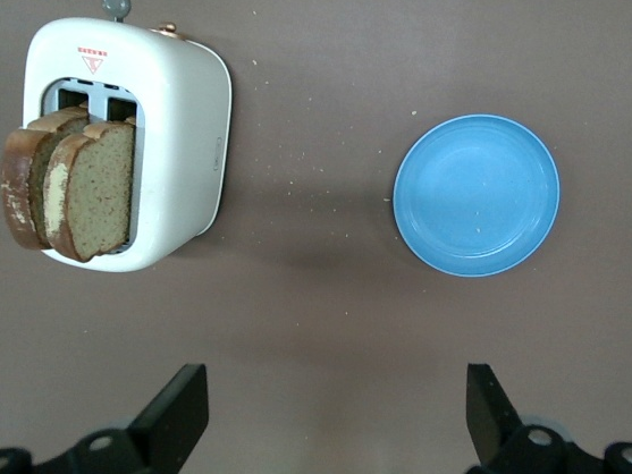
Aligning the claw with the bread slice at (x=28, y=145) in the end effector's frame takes 23.5 centimeters left and 9.3 centimeters up.
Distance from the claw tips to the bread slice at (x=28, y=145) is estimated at 30.0 centimeters.
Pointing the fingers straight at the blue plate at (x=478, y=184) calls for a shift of 14.6 centimeters right and 5.7 centimeters up.
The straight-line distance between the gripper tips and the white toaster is 31.2 centimeters.
